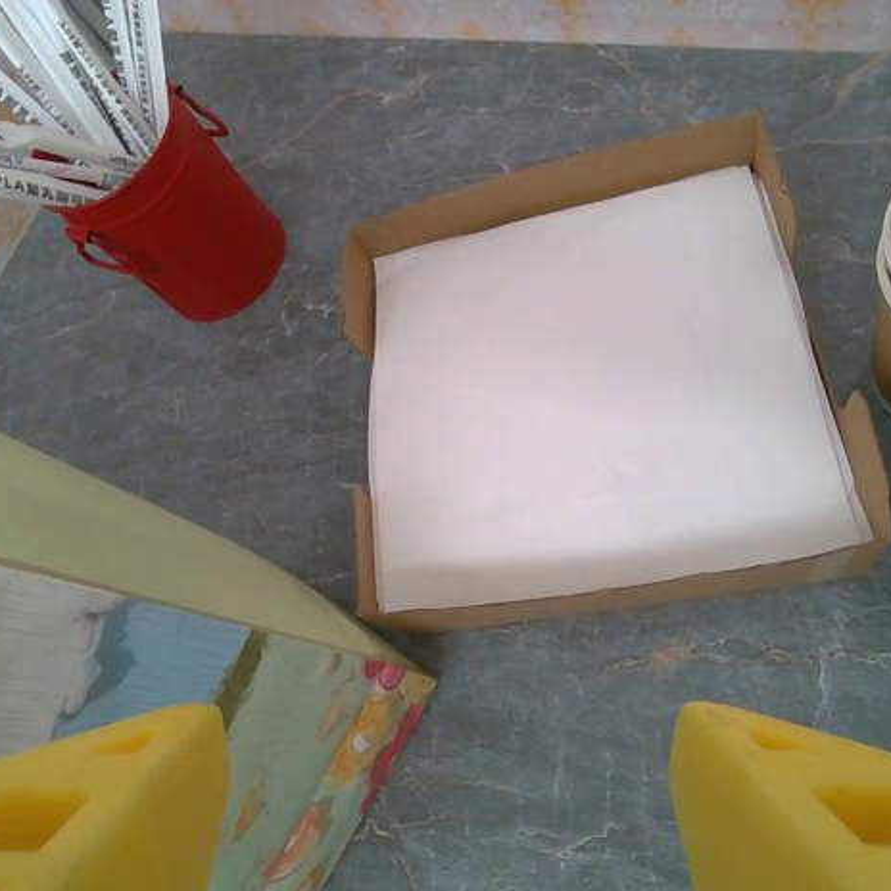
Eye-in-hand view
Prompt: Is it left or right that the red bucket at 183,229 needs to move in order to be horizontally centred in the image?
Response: right

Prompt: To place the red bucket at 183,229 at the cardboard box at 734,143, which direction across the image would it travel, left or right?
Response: right

